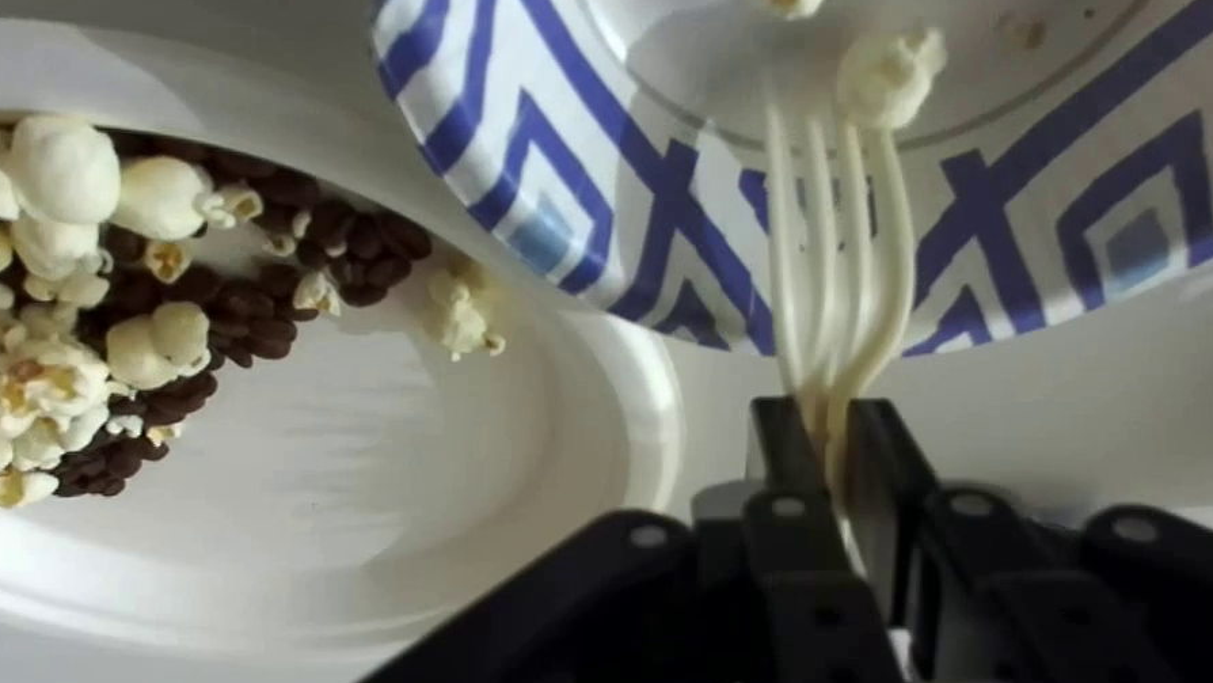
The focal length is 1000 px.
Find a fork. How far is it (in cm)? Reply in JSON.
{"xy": [843, 289], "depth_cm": 16.9}
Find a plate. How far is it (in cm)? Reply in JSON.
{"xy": [1212, 11], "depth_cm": 15.3}
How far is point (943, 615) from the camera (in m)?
0.121
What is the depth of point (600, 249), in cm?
16.3
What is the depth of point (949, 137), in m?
0.182
